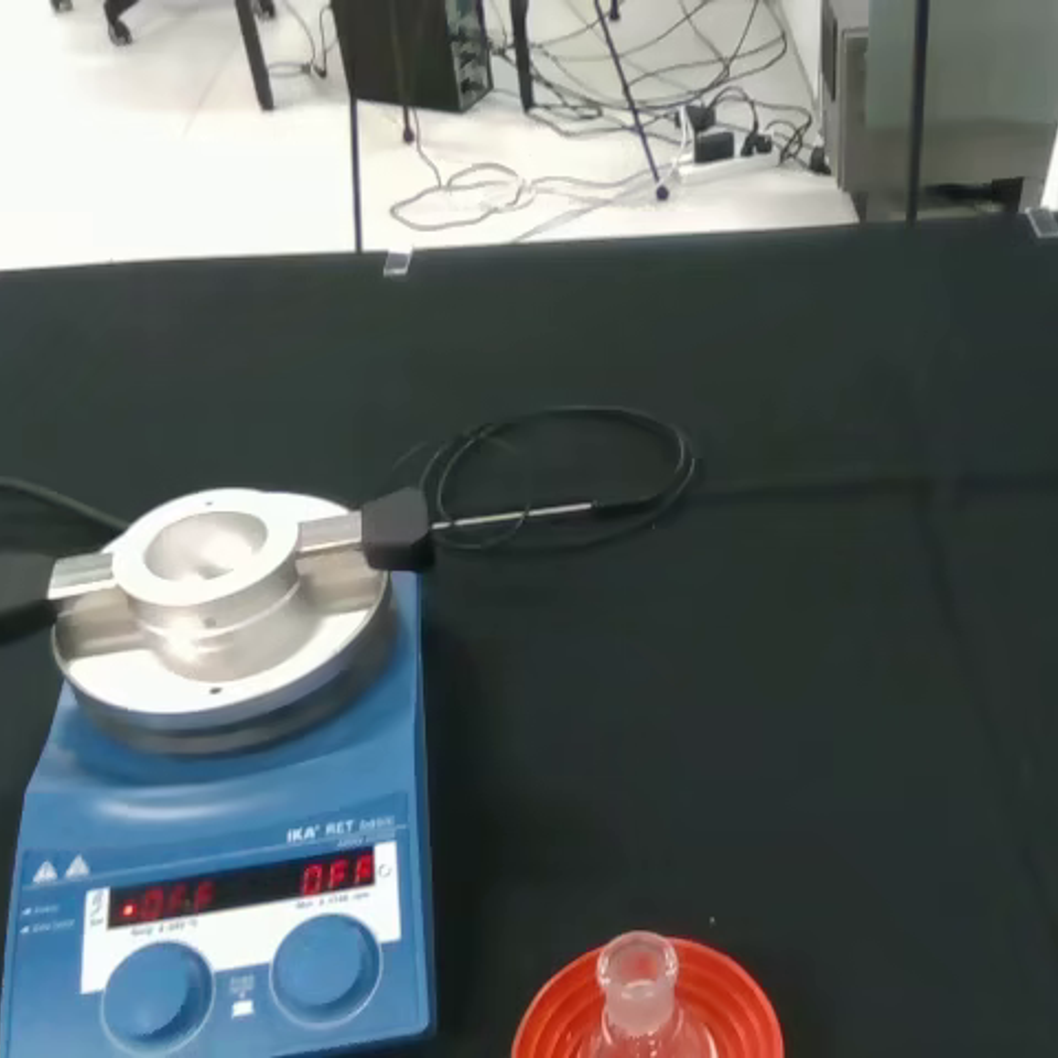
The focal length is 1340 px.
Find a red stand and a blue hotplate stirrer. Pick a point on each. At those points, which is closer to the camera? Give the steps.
Red stand: pixel (565, 1021), depth ≈ 48.4 cm
Blue hotplate stirrer: pixel (225, 871), depth ≈ 53.5 cm
Depths: 48.4 < 53.5
Answer: red stand
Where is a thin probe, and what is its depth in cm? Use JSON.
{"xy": [547, 514], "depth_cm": 77.9}
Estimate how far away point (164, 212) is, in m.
2.58
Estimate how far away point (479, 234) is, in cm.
251.3
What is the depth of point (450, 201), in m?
2.62
